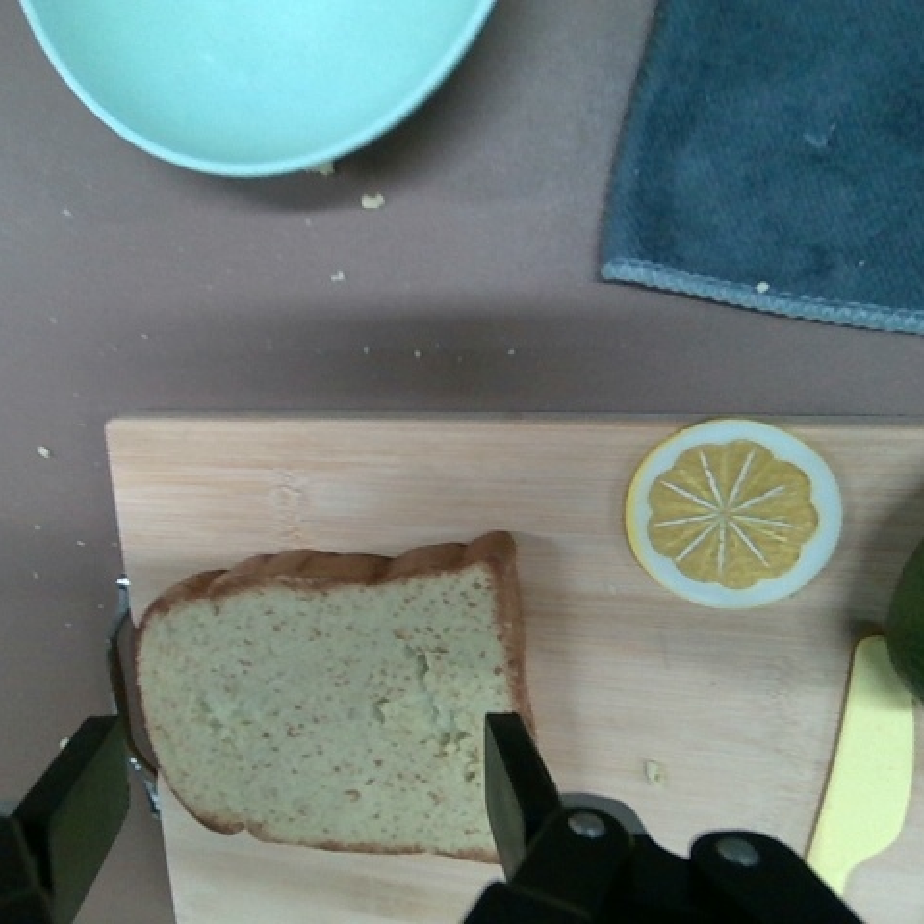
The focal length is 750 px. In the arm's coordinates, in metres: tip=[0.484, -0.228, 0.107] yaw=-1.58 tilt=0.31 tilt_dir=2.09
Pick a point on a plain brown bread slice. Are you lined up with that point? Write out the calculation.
Plain brown bread slice: at (332, 703)
Spot straight below the gripper: (386, 585)
Error right in the image ~ -0.020 m
Error up in the image ~ -0.047 m
Image right, in the arm's axes = (cos(yaw), sin(yaw)) = (cos(-1.58), sin(-1.58)) = (-0.009, -1.000)
Image up, in the arm's axes = (-sin(yaw), cos(yaw)) = (1.000, -0.009)
Move = error right * image right + error up * image up = -0.020 * (-0.009, -1.000) + (-0.047) * (1.000, -0.009) = (-0.047, 0.020) m
Target = tip + move = (0.484, -0.228) + (-0.047, 0.020) = (0.437, -0.208) m
Distance to move = sqrt((-0.047)**2 + 0.020**2) = 0.051 m
Lined up (within 0.02 m)? 0.051 >= 0.02, so no
